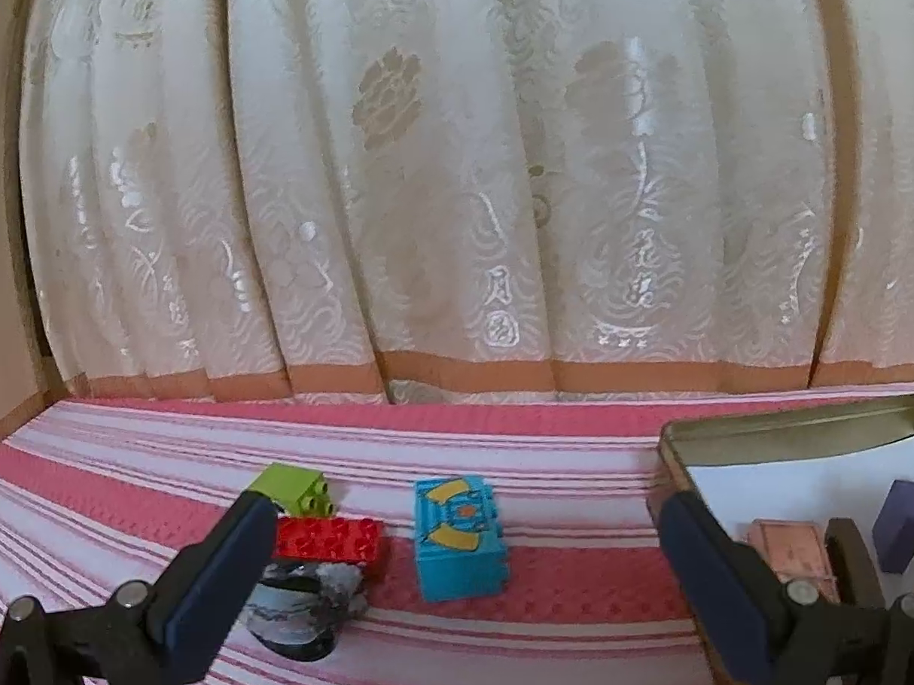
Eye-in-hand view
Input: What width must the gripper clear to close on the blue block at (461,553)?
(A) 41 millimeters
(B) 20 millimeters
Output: (A)
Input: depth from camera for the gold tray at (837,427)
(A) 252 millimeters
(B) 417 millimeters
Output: (A)
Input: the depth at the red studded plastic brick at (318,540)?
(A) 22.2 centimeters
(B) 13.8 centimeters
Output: (A)
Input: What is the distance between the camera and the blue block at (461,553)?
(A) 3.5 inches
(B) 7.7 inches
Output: (B)
